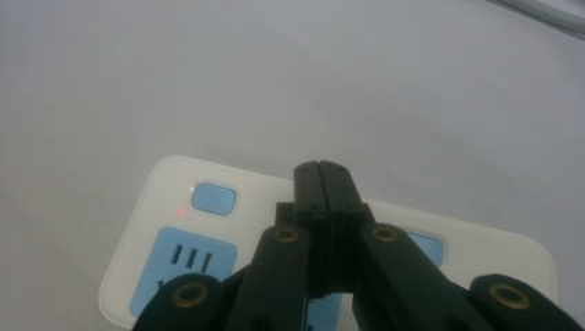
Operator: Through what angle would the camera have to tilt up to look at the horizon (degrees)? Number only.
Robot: 70
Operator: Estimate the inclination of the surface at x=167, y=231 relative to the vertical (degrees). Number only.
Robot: 87
